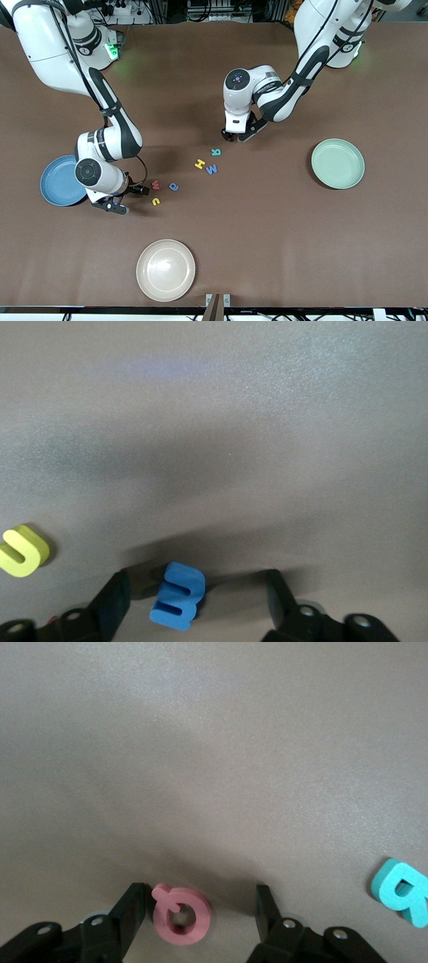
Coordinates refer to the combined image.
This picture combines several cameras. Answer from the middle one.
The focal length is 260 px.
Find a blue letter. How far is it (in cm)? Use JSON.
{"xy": [177, 597], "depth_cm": 14.2}
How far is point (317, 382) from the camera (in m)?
0.121
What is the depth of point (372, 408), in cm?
12.4
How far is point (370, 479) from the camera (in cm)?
13.2
